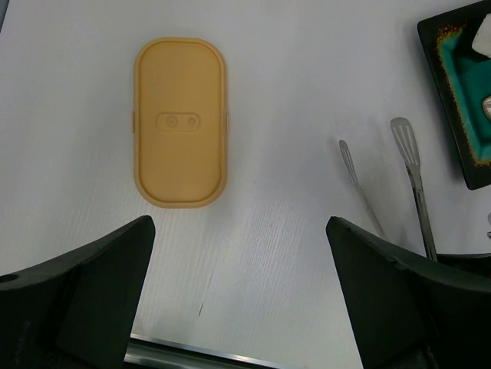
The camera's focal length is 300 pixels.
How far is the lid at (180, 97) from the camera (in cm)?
32.8
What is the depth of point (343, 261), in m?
0.131
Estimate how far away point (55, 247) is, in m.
0.317
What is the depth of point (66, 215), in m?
0.319
